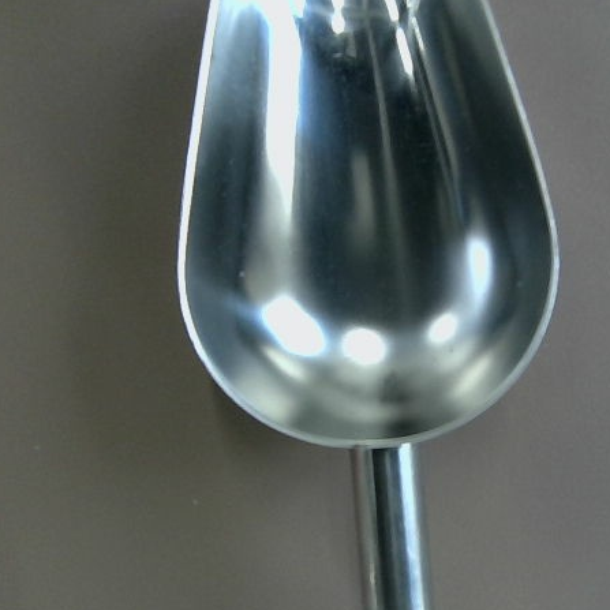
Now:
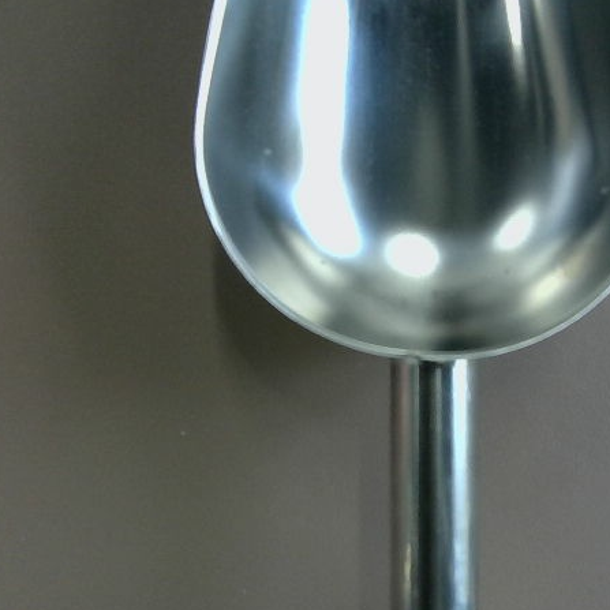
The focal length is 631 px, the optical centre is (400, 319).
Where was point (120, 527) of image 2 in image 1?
[150, 583]
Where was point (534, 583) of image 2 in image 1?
[504, 609]
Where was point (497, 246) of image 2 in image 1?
[434, 338]
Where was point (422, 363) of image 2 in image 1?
[372, 449]
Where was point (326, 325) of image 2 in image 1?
[293, 423]
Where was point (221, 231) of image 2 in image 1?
[207, 351]
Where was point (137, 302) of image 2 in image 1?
[149, 395]
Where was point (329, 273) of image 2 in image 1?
[297, 372]
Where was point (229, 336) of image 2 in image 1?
[228, 418]
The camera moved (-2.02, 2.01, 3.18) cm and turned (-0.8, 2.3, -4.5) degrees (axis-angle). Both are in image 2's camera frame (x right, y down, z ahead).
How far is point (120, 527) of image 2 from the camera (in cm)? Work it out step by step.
In image 1: (150, 583)
Lens distortion: small
Corrected for the turn = (150, 583) rotated by (0.8, -2.3, 4.5) degrees = (102, 556)
Disparity in y = 556 - 527 = 29 px
Pixels from centre = 556 - 319 = 237 px
Depth = (focal length · move down - pixels from centre · move ahead) / disparity = (631 · 2.01 - 237 · 3.18) / 29 = (1268.31 - 753.66) / 29 = 514.65 / 29 = 17.7 cm
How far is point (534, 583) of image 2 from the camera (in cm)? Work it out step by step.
In image 1: (504, 609)
Lens distortion: small
Corrected for the turn = (504, 609) rotated by (0.8, -2.3, 4.5) degrees = (455, 603)
Disparity in x = 455 - 534 = -79 px
Pixels from centre = 455 - 400 = 55 px
Depth = (focal length · move right - pixels from centre · move ahead) / disparity = (631 · (-2.02) - 55 · 3.18) / (-79) = (-1274.62 - 174.9) / (-79) = -1449.52 / (-79) = 18.3 cm
